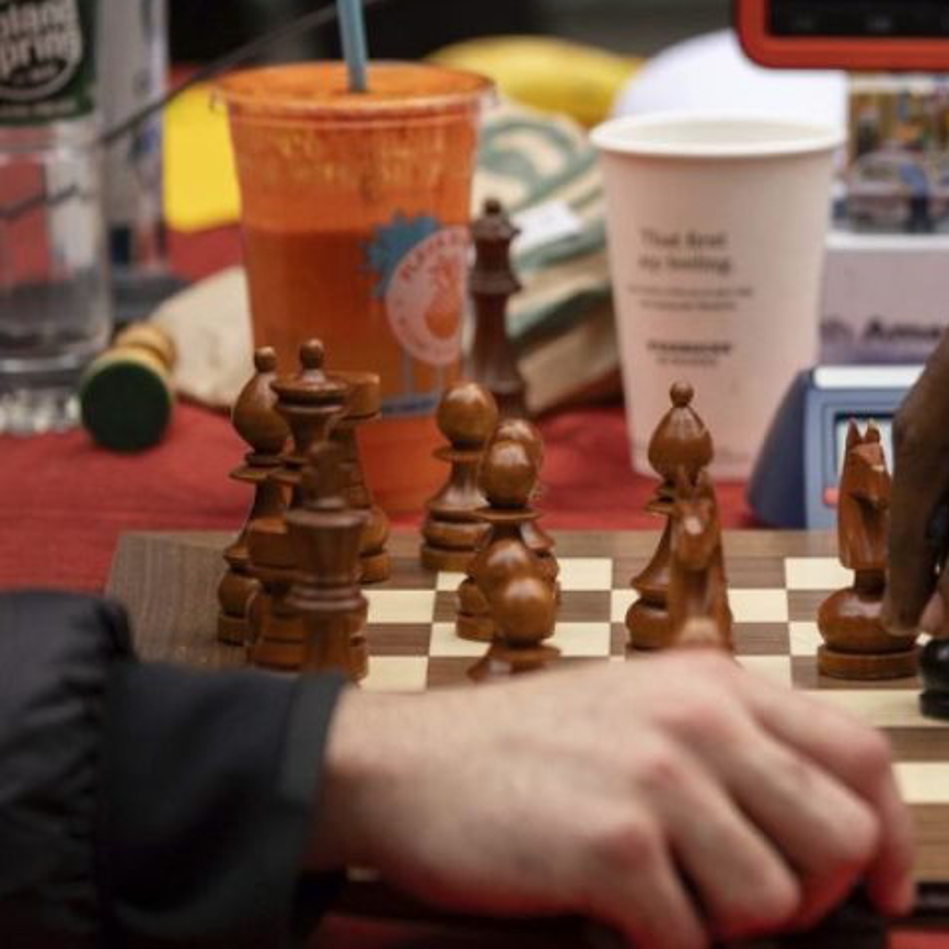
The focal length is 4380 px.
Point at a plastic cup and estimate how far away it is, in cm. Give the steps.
Location: (361, 233)
Opposite edges: (329, 62), (414, 508)
Apparent size = √((414 − 329)² + (508 − 62)²) = 454 px
Real size ≈ 14.8 cm
Distance = focal length × real size / apparent size = 4380 × 14.8 / 454 = 142.8 cm
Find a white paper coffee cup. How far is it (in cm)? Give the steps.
Location: (715, 265)
Opposite edges: (715, 472), (719, 118)
Apparent size = √((719 − 715)² + (472 − 118)²) = 354 px
Real size ≈ 12.2 cm
Distance = focal length × real size / apparent size = 4380 × 12.2 / 354 = 150.9 cm
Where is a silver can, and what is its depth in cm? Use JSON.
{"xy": [132, 96], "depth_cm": 170.2}
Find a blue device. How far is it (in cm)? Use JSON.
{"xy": [876, 398], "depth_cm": 143.6}
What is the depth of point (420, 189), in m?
1.443
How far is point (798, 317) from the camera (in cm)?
151.8
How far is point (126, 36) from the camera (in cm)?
170.0
